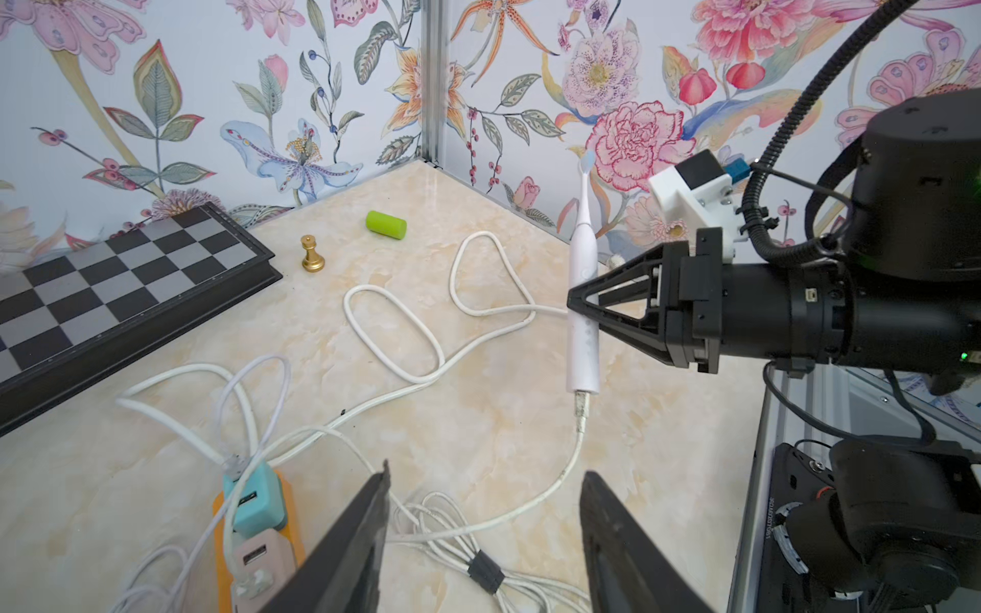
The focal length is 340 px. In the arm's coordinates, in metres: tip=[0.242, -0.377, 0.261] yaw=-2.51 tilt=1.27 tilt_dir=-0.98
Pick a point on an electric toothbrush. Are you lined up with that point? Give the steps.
Electric toothbrush: at (584, 345)
Where the gripper would land if it went straight down: (441, 610)
Error right in the image ~ 0.085 m
Error up in the image ~ 0.128 m
Image right, in the arm's axes = (cos(yaw), sin(yaw)) = (cos(-2.51), sin(-2.51)) = (-0.807, -0.590)
Image up, in the arm's axes = (-sin(yaw), cos(yaw)) = (0.590, -0.807)
Move = error right * image right + error up * image up = 0.085 * (-0.807, -0.590) + 0.128 * (0.590, -0.807) = (0.007, -0.153) m
Goal = tip + move = (0.242, -0.377) + (0.007, -0.153) = (0.249, -0.530) m
Length of the move = sqrt(0.007**2 + (-0.153)**2) = 0.153 m
Lined up (within 0.02 m)? 0.153 >= 0.02, so no
